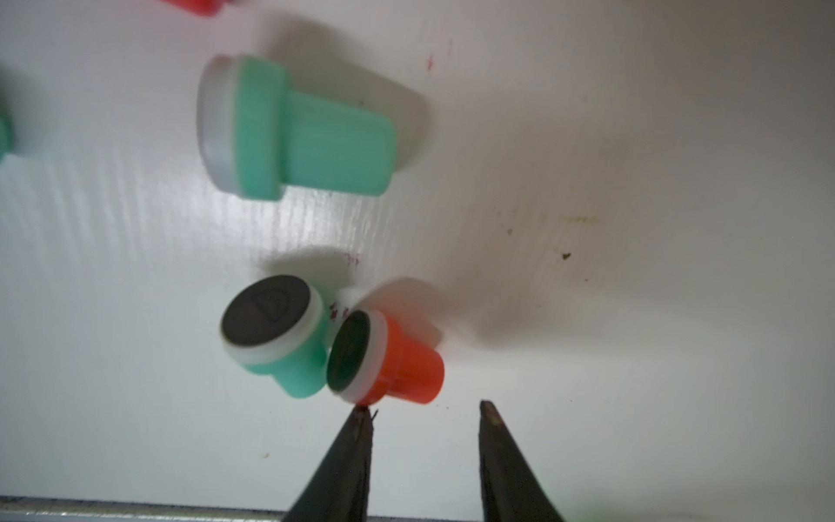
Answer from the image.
Straight-line range from the fingertips to the red stamp at (398, 362): 0.9 inches.
In the gripper's camera frame, the direction toward the teal stamp at (275, 334) is up.
The teal stamp at (275, 334) is positioned to the gripper's left.
